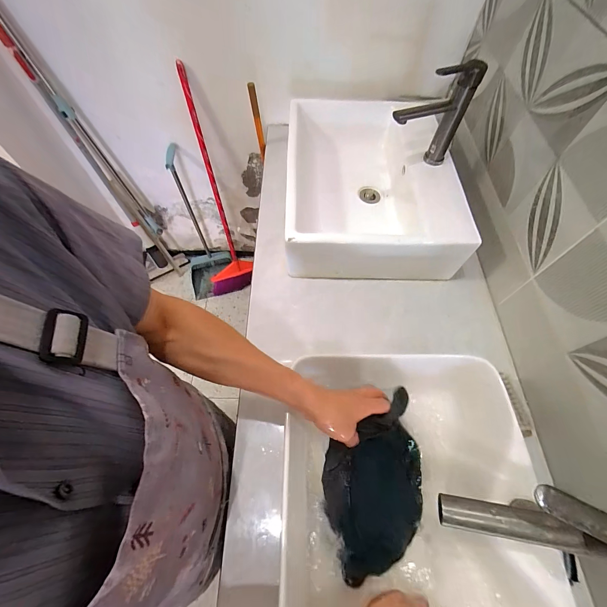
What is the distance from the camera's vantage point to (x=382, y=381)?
55.1 centimetres

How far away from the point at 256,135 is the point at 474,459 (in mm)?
1092

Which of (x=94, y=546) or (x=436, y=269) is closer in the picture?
(x=94, y=546)

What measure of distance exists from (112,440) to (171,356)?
16.2 cm

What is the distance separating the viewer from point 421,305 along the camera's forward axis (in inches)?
28.20

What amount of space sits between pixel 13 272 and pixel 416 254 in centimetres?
63.6

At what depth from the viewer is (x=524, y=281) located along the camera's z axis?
63.5 cm

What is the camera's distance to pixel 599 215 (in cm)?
48.5

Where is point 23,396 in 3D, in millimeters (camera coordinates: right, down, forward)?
(-167, 56, 178)

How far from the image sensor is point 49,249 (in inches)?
8.33

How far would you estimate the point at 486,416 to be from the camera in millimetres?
486

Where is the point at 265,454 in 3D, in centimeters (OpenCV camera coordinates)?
(-7.1, 28.6, 56.2)

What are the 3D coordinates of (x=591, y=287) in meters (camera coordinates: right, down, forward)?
(0.483, -0.027, 0.498)

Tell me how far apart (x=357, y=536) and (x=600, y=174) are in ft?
2.28

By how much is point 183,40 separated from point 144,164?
47.0cm

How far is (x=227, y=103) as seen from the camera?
37.21 inches

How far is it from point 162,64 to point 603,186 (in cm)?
111.4

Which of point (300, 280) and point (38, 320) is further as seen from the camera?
point (300, 280)

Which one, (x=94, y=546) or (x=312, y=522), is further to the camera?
(x=312, y=522)

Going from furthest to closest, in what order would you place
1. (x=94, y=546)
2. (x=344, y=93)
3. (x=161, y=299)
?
(x=344, y=93) → (x=161, y=299) → (x=94, y=546)

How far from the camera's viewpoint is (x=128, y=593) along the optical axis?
23.2 cm

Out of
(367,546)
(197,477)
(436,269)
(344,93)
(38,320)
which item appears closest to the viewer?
(38,320)

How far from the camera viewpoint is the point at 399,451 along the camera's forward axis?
1.703 ft
